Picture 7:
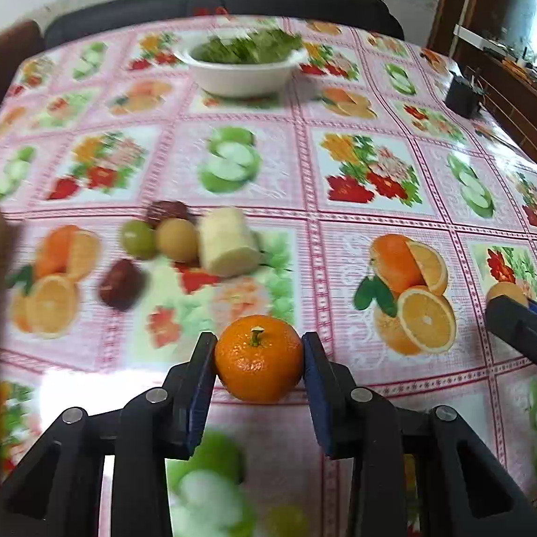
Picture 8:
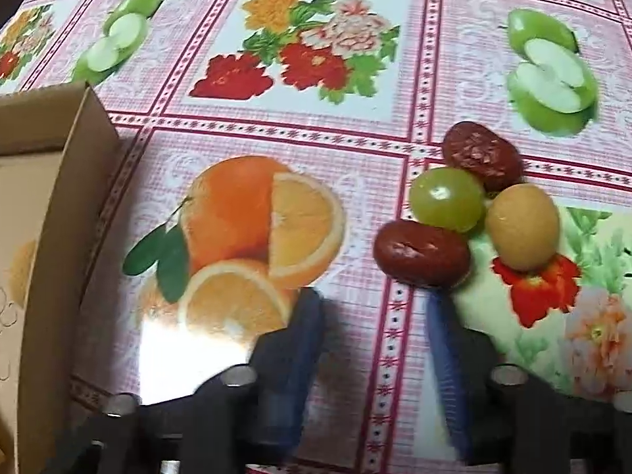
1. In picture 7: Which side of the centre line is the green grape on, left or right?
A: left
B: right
A
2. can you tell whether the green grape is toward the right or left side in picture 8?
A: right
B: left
A
